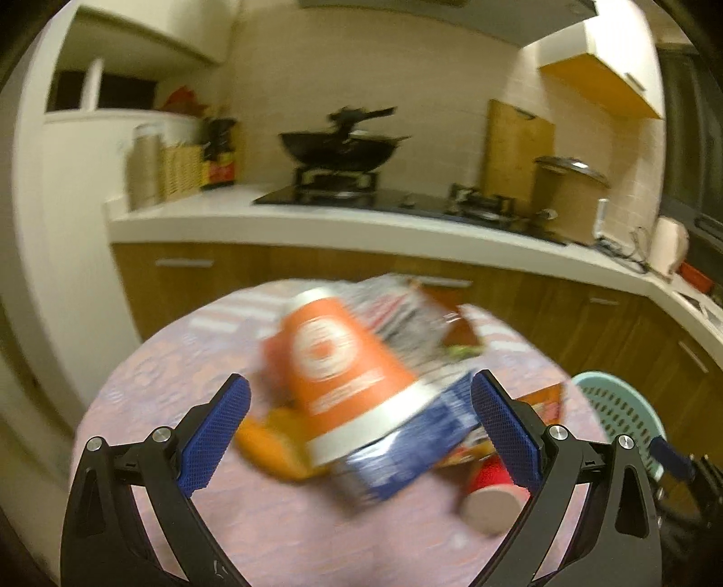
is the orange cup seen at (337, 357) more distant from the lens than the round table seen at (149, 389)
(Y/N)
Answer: N
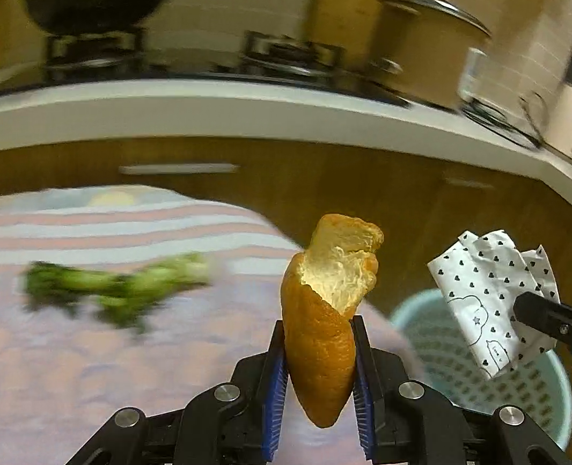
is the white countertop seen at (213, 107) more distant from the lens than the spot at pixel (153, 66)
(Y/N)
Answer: N
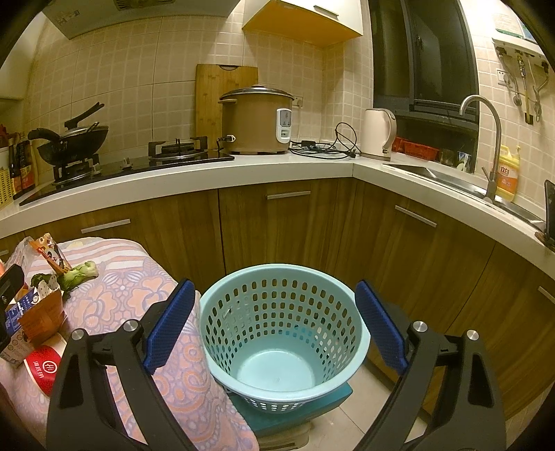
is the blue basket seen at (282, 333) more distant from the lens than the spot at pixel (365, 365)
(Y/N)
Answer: N
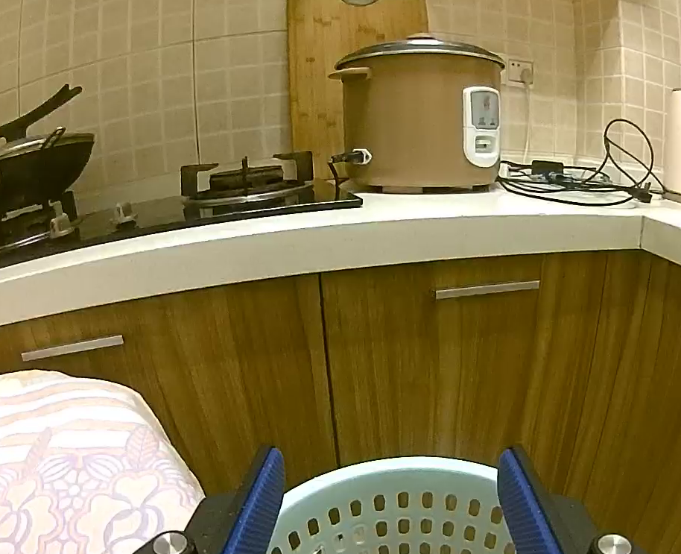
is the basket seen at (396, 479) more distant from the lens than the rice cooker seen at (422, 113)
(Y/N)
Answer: N
